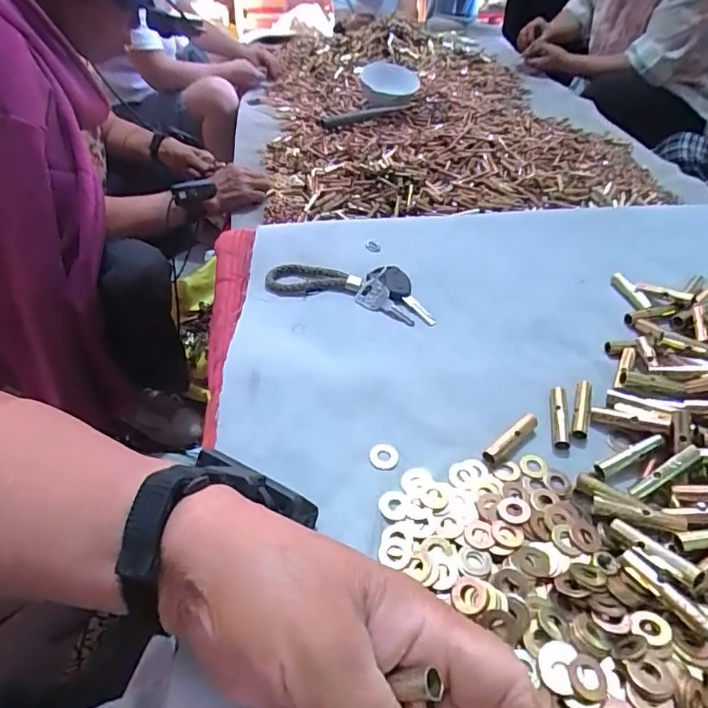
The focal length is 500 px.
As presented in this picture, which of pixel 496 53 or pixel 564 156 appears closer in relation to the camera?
pixel 564 156

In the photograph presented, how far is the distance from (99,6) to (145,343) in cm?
52.6

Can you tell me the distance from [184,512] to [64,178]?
0.683 m

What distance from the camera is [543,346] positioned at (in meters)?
0.368

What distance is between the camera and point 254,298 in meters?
0.403

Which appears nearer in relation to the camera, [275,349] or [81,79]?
[275,349]

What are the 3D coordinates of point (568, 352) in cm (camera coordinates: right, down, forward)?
(15.6, -0.1, 36.4)

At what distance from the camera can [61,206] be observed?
711 millimetres

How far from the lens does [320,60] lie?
1.451 meters

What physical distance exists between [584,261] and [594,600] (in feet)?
0.956

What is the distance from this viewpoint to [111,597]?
0.216 m

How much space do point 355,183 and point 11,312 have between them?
60.3cm

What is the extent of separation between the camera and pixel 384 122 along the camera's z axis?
1185 mm

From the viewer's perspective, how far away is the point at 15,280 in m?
0.759

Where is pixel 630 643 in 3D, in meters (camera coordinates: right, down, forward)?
(0.120, 0.126, 0.218)

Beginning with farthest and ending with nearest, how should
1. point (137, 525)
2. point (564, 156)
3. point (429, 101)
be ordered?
point (429, 101), point (564, 156), point (137, 525)

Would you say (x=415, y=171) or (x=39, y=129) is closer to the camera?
(x=39, y=129)

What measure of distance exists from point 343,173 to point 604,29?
1401 mm

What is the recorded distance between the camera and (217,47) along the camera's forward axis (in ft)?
4.590

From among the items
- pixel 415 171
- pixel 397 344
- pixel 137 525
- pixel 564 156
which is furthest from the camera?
pixel 564 156

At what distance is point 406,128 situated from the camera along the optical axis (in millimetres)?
1159

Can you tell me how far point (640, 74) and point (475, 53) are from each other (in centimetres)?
59.8

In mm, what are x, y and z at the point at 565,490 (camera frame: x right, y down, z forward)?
(122, 79, 288)
